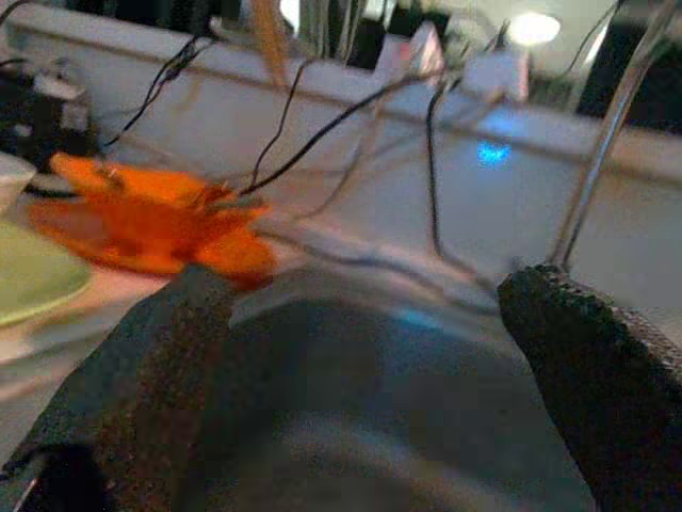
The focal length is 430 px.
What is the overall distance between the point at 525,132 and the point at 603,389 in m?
0.427

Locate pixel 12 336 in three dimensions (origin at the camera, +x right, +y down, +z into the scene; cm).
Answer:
(-15.1, 3.9, 19.6)

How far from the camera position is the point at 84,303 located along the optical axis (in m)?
0.253

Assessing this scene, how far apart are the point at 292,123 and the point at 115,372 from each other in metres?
0.496

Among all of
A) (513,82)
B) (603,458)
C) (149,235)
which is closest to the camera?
(603,458)

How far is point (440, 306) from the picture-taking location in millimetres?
473

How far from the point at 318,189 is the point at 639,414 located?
484 mm

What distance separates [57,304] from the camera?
213 mm

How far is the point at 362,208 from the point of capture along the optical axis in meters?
0.519

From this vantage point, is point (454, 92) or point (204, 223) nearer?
point (204, 223)

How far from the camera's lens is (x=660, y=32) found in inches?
13.44

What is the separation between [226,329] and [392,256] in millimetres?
431

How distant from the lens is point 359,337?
42.9cm

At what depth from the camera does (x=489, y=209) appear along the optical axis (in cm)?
46.5

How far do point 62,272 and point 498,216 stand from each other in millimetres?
401

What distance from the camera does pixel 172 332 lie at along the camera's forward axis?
0.070m

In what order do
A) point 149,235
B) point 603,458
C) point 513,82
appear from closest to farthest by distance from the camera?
point 603,458, point 149,235, point 513,82

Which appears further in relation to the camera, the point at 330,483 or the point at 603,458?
the point at 330,483

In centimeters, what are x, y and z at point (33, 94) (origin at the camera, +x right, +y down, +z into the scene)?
(-40.1, -20.7, 55.5)

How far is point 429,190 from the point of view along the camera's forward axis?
48.1cm

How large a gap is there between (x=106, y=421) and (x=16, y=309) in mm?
188

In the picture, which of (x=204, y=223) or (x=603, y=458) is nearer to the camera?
(x=603, y=458)

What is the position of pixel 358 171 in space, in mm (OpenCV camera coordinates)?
(22, -97, 507)
